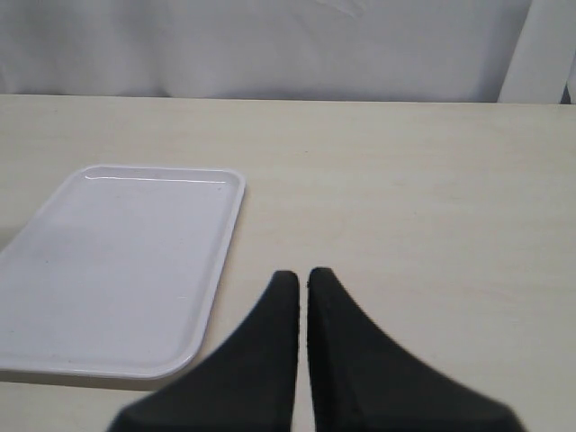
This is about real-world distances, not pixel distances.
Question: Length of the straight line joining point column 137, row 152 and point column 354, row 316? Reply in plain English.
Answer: ~0.504 m

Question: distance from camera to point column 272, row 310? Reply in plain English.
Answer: 0.091 m.

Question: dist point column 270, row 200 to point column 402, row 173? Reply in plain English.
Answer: About 0.156 m, straight-line.

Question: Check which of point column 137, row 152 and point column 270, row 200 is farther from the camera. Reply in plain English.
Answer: Point column 137, row 152, it's more distant.

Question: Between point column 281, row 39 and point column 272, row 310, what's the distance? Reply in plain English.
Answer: Around 0.576 m, point to point.

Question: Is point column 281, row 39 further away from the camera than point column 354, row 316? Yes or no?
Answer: yes

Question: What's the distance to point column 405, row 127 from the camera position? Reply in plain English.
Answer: 0.592 m, roughly.

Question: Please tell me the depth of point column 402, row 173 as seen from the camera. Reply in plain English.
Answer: Approximately 0.501 m.

